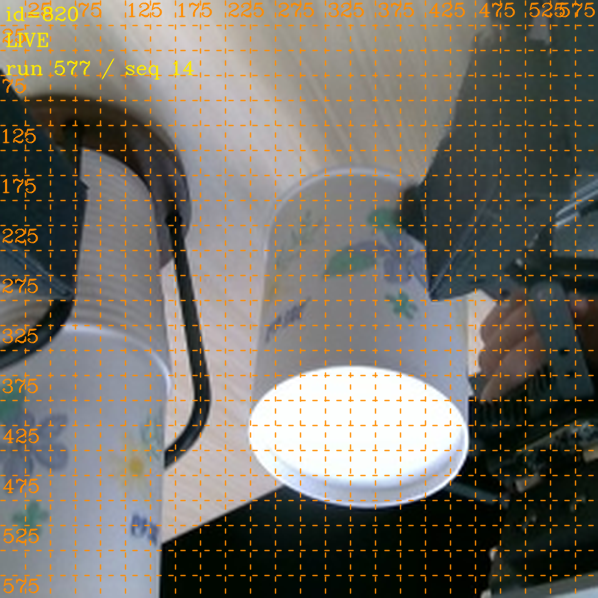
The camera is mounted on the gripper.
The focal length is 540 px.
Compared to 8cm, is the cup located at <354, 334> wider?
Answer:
No
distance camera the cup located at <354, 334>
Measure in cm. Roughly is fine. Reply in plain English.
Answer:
Roughly 12cm.
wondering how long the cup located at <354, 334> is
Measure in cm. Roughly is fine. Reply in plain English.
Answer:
It's about 10cm long.
